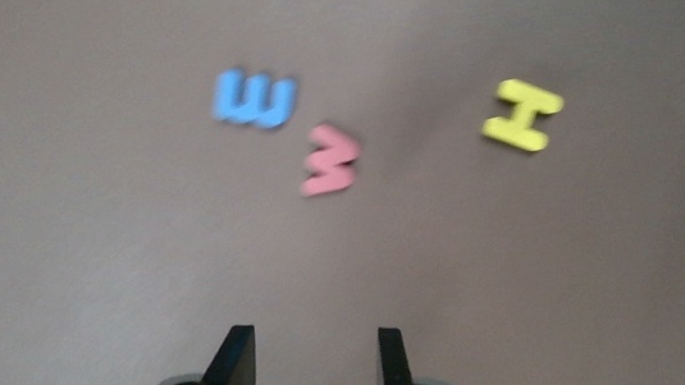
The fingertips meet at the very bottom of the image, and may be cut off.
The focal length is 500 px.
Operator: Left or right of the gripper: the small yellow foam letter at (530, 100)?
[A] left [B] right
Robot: B
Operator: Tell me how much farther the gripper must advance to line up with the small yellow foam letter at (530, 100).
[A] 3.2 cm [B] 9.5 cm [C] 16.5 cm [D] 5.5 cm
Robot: B
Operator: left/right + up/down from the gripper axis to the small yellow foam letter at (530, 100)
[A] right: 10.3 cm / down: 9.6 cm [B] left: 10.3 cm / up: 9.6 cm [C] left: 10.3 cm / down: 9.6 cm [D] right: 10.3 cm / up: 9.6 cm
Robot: D
